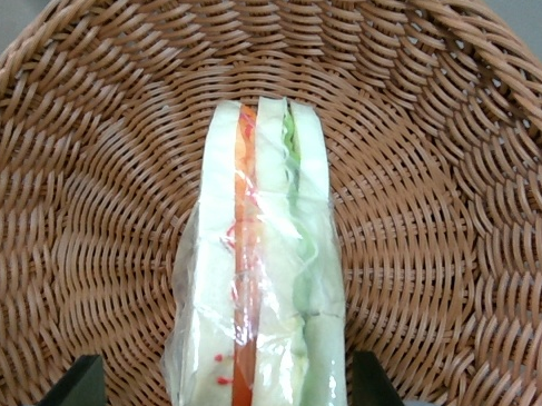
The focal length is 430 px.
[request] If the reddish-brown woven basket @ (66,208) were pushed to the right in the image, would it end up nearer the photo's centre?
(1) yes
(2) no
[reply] (1)
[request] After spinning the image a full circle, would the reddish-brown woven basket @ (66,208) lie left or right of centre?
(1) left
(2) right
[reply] (1)
